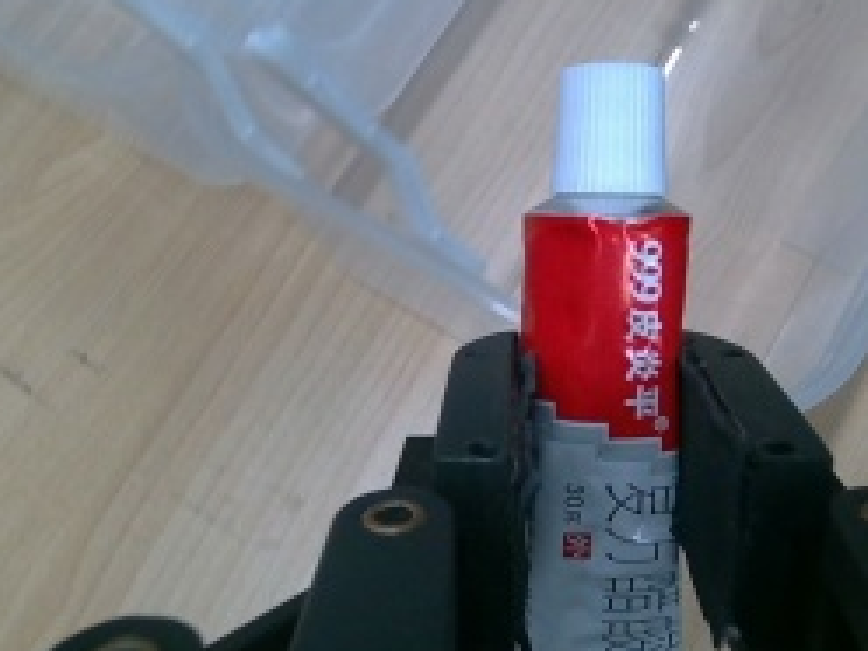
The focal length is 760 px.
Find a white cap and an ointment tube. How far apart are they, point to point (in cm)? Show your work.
White cap: pixel (610, 131), depth: about 10.0 cm
Ointment tube: pixel (600, 309), depth: about 9.5 cm
Difference across the image: about 2.4 cm
Depth difference = 10.0 - 9.5 = 0.5 cm
Total distance = sqrt(difference across the image^2 + depth difference^2) = sqrt(2.4^2 + 0.5^2) = 2.5 cm
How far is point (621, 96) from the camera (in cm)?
10.0
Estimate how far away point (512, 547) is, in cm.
8.0
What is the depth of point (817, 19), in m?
0.305
